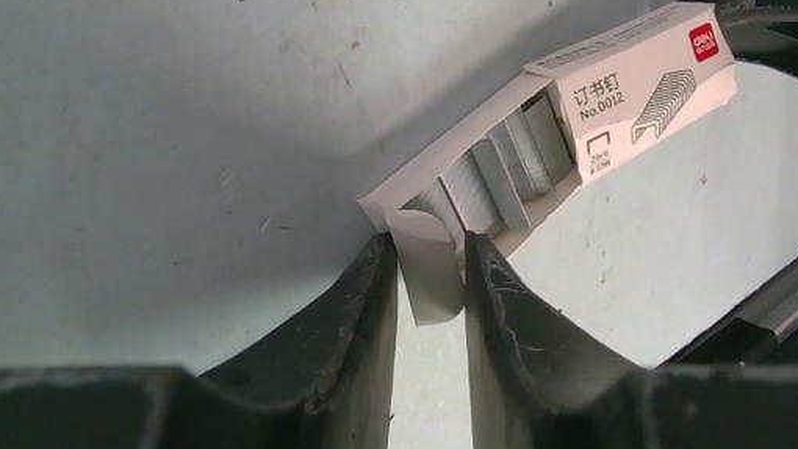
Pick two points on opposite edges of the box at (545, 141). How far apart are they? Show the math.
Real size ≈ 3.0 cm
Edges: (503, 88), (580, 185)
Apparent size = √((580 − 503)² + (185 − 88)²) = 124 px
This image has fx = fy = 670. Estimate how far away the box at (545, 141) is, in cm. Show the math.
Distance from the camera = focal length × real size ÷ apparent size = 670 × 3.0 ÷ 124 = 16.2 cm
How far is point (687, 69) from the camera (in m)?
0.169
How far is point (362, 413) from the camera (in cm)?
7.6
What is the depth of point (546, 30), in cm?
17.0
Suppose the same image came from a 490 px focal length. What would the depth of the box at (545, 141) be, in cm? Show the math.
Distance from the camera = focal length × real size ÷ apparent size = 490 × 3.0 ÷ 124 = 11.9 cm
